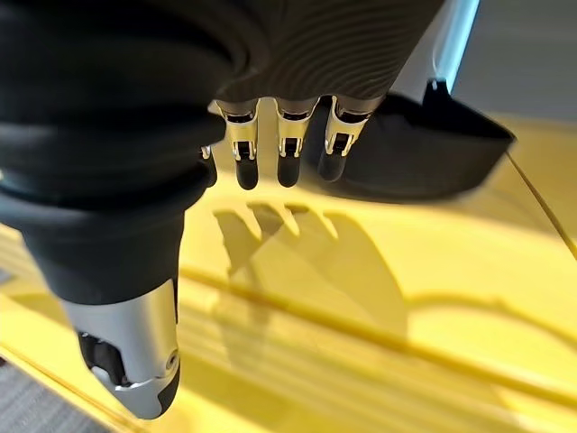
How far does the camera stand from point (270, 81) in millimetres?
84

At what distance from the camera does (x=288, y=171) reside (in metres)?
0.174

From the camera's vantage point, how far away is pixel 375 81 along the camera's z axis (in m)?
0.087

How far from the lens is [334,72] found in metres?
0.081

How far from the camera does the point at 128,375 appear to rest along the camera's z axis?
8.8 cm

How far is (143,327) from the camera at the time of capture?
8.1cm

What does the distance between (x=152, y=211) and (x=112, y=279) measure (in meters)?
0.022

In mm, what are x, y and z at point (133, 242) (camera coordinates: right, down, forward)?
(-31, 3, 64)

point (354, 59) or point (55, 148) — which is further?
point (354, 59)

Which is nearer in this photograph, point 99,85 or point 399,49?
point 99,85

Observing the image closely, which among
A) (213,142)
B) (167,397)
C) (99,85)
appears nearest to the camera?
(99,85)

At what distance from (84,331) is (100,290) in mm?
19

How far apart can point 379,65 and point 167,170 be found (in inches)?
2.55

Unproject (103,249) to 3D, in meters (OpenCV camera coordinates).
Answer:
(-0.037, 0.004, 0.062)

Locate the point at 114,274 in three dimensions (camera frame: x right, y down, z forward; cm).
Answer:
(-3.8, 1.1, 6.8)

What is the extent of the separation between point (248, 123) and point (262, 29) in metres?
0.097

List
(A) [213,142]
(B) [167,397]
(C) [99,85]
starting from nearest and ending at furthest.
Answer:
1. (C) [99,85]
2. (A) [213,142]
3. (B) [167,397]

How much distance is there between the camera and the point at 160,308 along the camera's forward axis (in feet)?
0.268

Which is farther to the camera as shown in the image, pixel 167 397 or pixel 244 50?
pixel 167 397

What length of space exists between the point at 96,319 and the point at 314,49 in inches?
3.54

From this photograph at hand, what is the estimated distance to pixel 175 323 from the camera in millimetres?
93

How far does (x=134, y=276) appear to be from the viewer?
7.1cm
